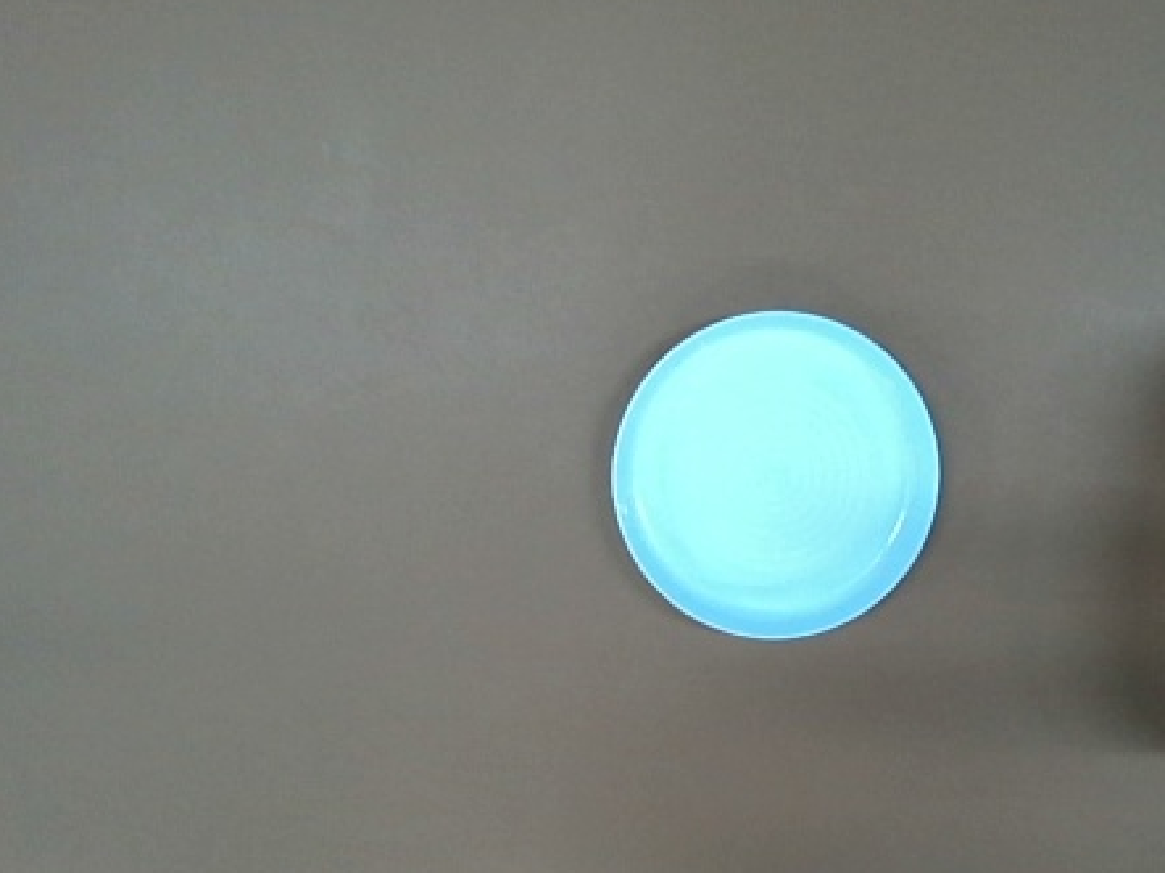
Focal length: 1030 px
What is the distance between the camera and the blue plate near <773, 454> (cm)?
About 59.2 cm.
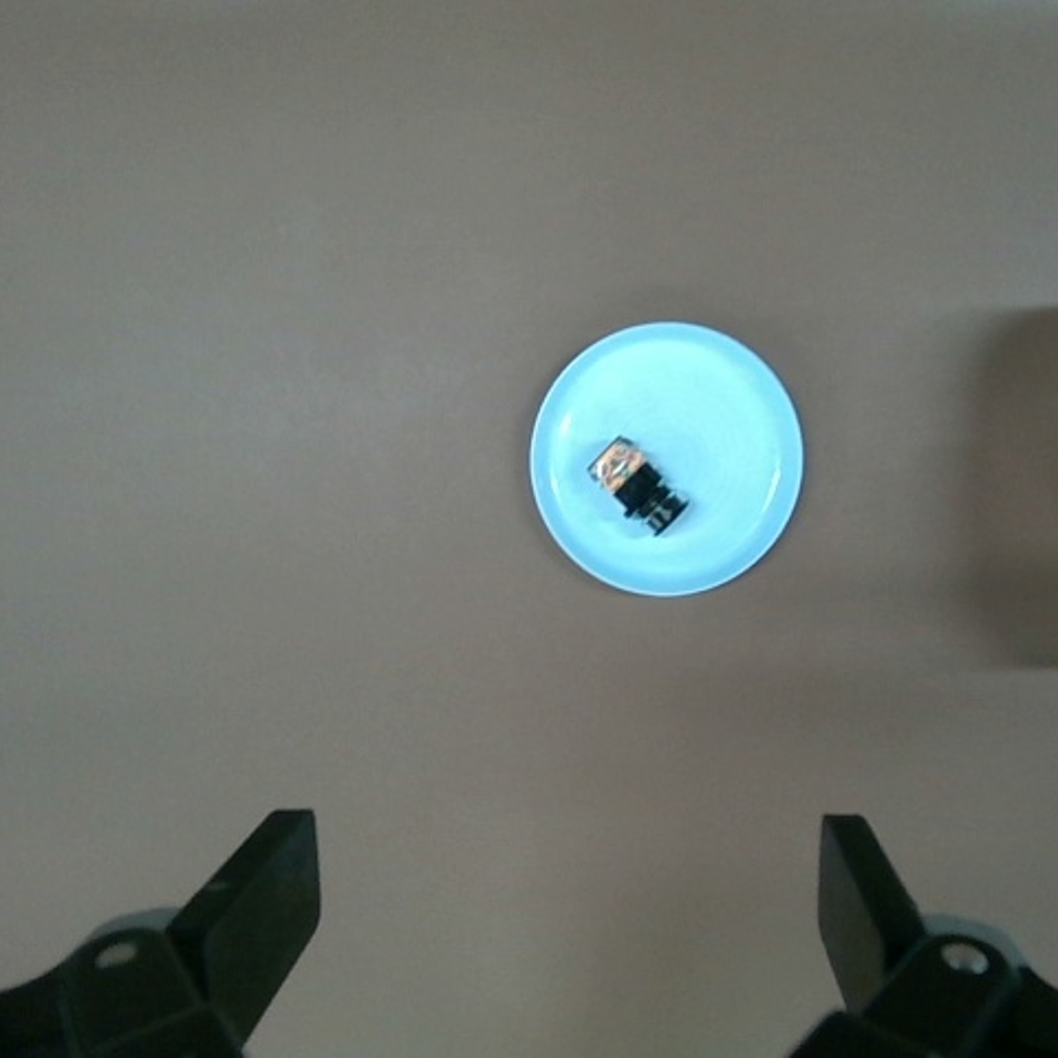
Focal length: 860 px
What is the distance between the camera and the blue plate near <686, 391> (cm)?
About 59.5 cm.
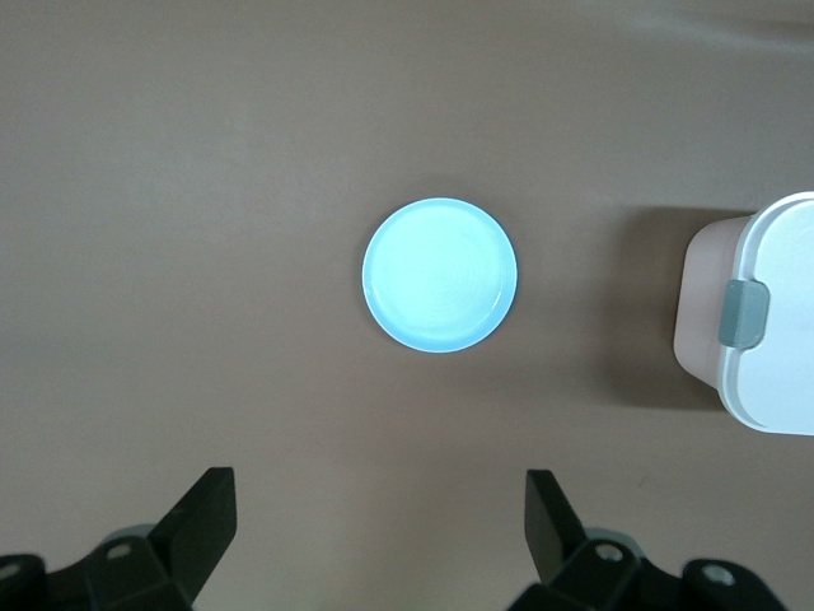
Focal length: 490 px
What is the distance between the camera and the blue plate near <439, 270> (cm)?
About 60.6 cm.
